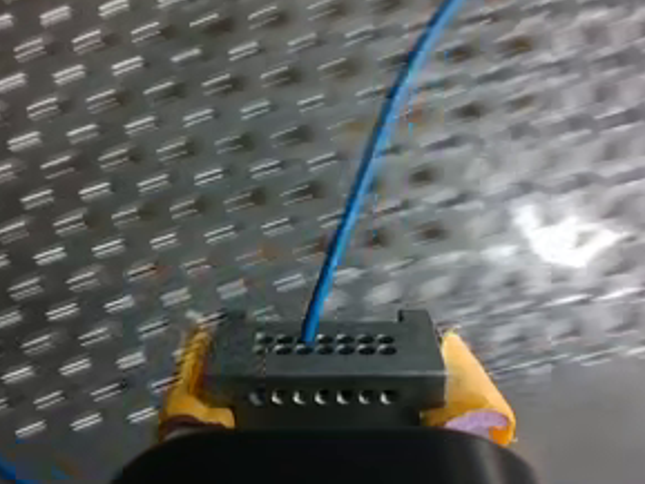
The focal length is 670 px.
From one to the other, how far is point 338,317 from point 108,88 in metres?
0.111

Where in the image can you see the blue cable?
(362, 190)

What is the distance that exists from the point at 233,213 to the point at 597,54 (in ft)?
0.443

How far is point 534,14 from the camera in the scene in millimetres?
232

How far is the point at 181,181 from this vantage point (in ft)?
0.756

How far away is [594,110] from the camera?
9.20 inches

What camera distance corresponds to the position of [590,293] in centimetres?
23.5

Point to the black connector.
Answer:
[329, 353]

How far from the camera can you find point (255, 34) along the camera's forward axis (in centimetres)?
23.0

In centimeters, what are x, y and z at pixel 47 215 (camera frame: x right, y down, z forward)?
(-9.4, -0.9, 23.0)

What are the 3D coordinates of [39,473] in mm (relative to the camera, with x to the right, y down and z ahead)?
(-100, 82, 233)

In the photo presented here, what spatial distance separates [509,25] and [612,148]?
55 mm

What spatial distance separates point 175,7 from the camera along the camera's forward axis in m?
0.229

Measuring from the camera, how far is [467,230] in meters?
0.234

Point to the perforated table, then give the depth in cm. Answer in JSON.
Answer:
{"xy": [5, 148], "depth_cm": 22.9}

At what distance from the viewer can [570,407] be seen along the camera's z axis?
0.774 ft

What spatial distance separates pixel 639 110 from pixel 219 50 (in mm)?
144
